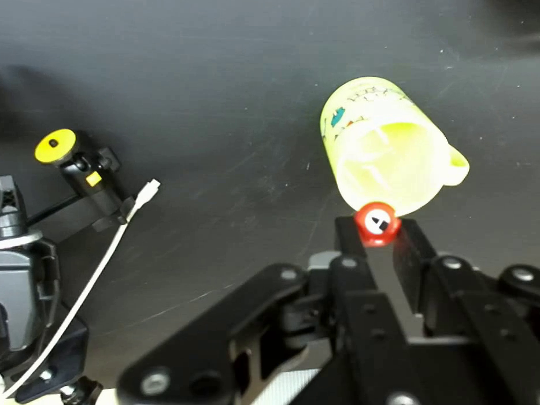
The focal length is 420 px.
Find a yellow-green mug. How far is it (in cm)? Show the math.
Position in the image: (394, 158)
Edges: (330, 97), (426, 202)
Size in the image = √((426 − 330)² + (202 − 97)²) = 142 px
Actual size ≈ 12.2 cm
Distance from the camera = focal length × actual size ÷ size in the image = 420 × 12.2 ÷ 142 = 36.1 cm
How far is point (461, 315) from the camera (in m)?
0.101
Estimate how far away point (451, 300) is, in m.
0.109
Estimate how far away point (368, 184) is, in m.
0.372
